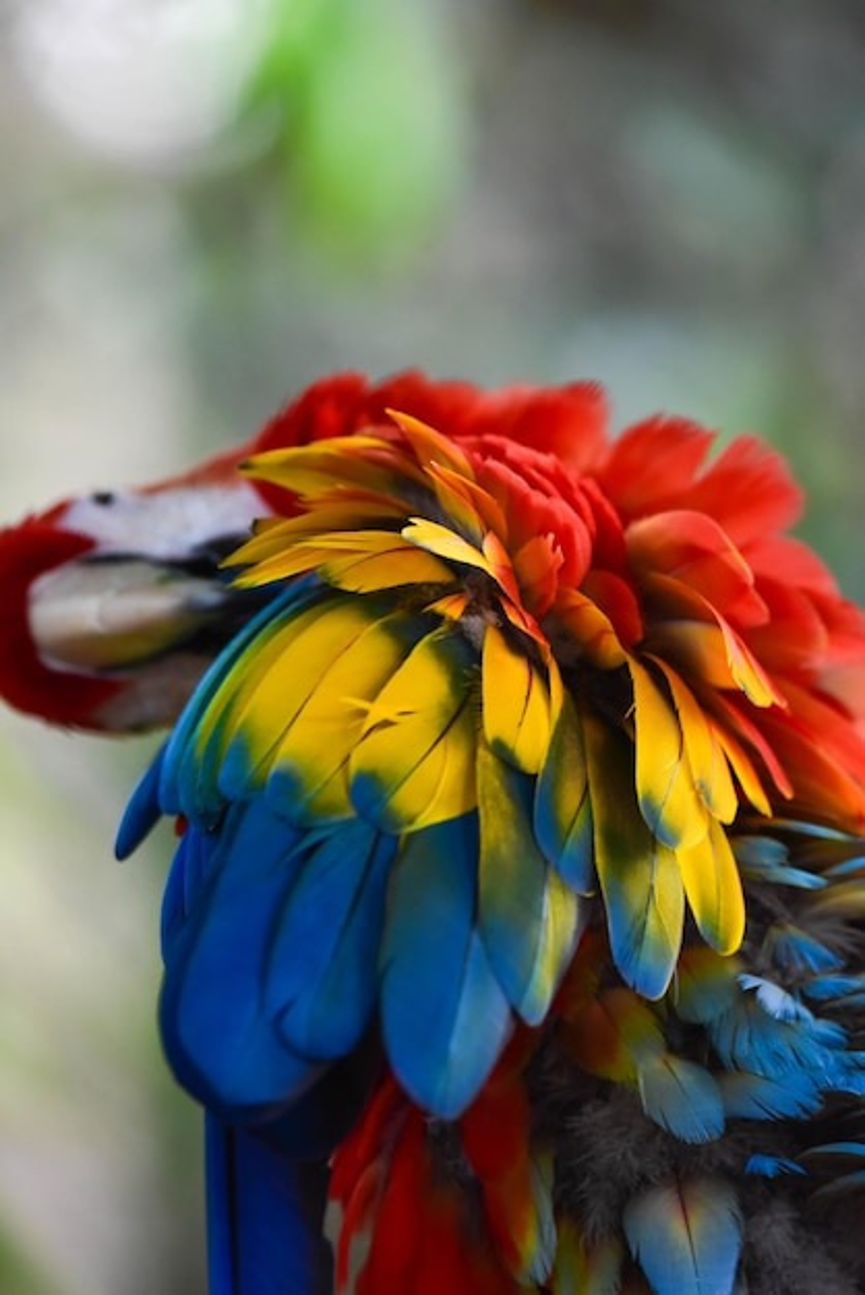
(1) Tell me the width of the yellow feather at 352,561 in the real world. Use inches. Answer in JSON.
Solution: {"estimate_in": 0.7}
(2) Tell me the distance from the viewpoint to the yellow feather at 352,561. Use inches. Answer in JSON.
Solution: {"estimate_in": 22.1}
